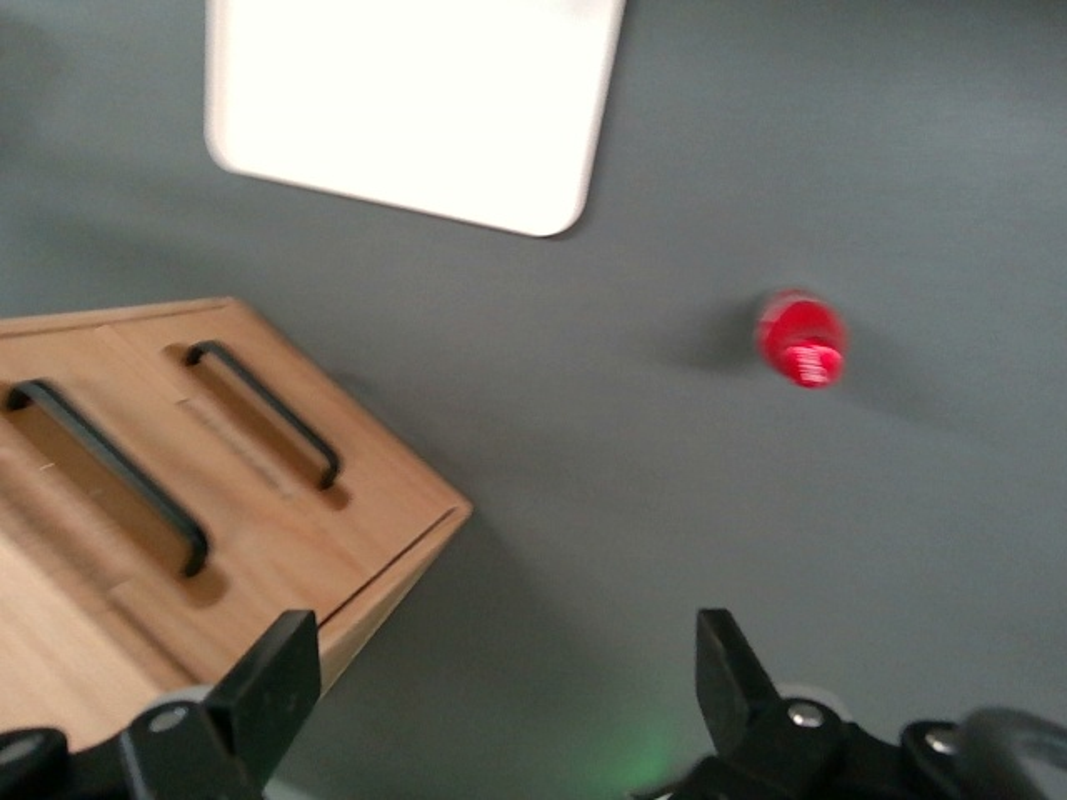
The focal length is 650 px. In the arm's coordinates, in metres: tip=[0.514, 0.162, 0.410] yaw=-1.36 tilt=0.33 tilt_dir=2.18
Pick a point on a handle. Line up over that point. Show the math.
Handle: pixel (27, 392)
Going straight down, the gripper lands at: (681, 340)
Error right in the picture ≈ -0.373 m
Error up in the picture ≈ 0.004 m
Picture right, in the arm's axes = (cos(yaw), sin(yaw)) = (cos(-1.36), sin(-1.36)) = (0.209, -0.978)
Picture up, in the arm's axes = (-sin(yaw), cos(yaw)) = (0.978, 0.209)
Move = error right × picture right + error up × picture up = -0.373 × (0.209, -0.978) + 0.004 × (0.978, 0.209) = (-0.074, 0.366) m
New position = tip + move = (0.514, 0.162) + (-0.074, 0.366) = (0.440, 0.528) m
Distance to move = √((-0.074)² + 0.366²) = 0.373 m
Lined up to begin with (within 0.02 m)? 0.373 ≥ 0.02, so no
